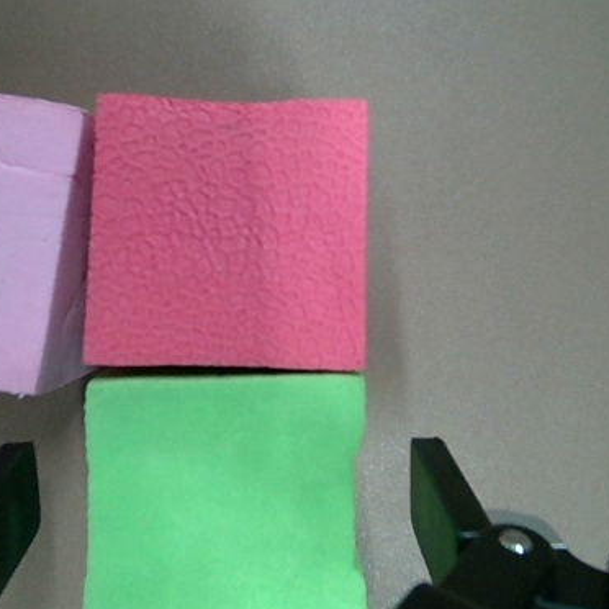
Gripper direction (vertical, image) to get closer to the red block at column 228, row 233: up.
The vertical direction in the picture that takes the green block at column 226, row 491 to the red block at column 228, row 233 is up.
